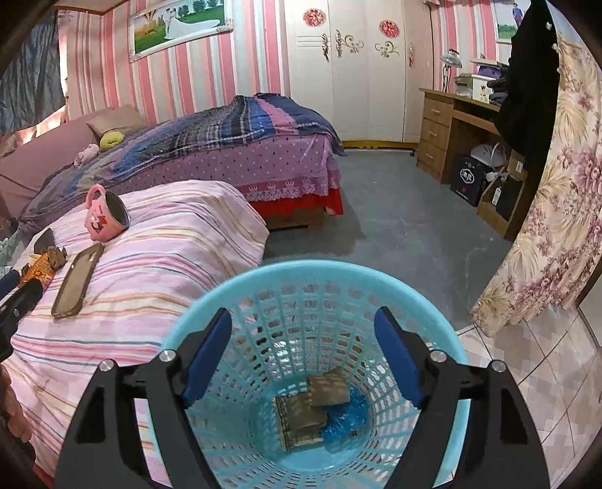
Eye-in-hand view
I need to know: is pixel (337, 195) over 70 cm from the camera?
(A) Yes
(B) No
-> (A)
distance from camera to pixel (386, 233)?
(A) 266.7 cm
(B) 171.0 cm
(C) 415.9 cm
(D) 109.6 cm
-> (D)
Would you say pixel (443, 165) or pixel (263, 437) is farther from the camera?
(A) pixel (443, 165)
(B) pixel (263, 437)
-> (A)
